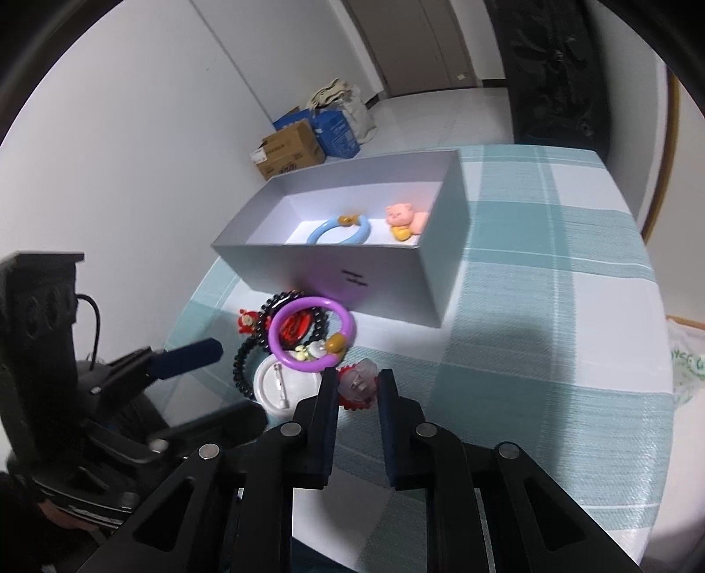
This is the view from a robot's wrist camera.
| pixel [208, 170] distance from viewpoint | 919 mm. |
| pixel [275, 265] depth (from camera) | 176 mm. |
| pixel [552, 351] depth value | 115 mm. |
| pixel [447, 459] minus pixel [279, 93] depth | -1052 mm. |
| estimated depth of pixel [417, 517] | 96 mm. |
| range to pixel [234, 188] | 1054 mm. |
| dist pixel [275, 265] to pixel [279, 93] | 1533 mm. |
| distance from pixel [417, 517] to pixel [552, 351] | 107 mm. |
